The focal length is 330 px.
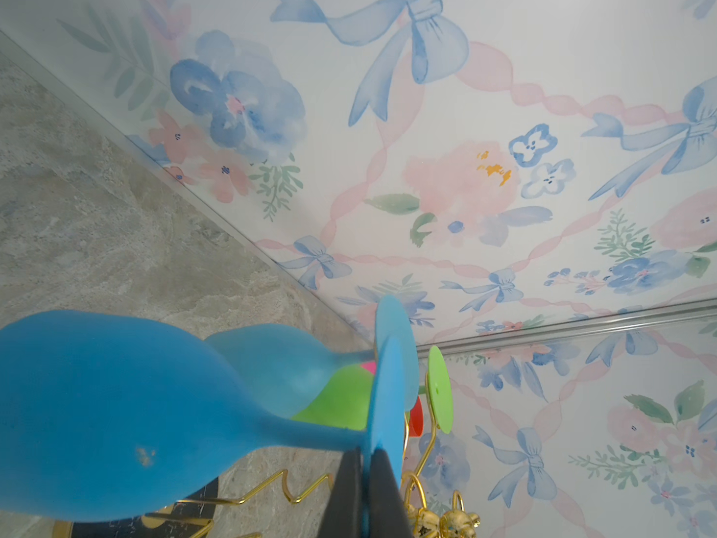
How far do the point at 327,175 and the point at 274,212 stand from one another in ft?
0.388

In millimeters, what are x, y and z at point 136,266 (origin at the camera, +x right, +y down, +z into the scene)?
(-259, -2, 390)

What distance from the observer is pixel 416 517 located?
0.218 m

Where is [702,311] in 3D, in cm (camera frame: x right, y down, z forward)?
(79.3, 9.3, 74.4)

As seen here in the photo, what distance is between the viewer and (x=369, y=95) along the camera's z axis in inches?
15.52

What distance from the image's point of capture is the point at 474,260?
65.6cm

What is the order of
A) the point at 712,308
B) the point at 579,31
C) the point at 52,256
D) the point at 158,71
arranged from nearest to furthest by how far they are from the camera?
the point at 52,256
the point at 579,31
the point at 158,71
the point at 712,308

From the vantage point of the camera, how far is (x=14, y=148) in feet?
1.030

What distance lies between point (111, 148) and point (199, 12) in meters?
0.181

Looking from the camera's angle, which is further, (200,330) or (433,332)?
(433,332)

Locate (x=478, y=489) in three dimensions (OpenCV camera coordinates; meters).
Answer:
(0.295, 0.506, 0.788)

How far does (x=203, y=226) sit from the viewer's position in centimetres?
49.3

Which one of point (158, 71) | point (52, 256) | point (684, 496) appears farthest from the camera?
point (684, 496)

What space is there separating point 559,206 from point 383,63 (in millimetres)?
364

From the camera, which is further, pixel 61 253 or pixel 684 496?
pixel 684 496

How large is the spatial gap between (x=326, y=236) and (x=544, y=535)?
760 mm

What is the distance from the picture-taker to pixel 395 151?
455mm

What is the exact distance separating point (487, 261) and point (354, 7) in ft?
1.562

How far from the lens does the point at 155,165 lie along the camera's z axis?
1.452 feet

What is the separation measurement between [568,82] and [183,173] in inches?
19.96

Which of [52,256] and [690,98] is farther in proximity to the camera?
[690,98]

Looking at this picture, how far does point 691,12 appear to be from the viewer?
1.073 feet

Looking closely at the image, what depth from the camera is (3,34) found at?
0.336 metres
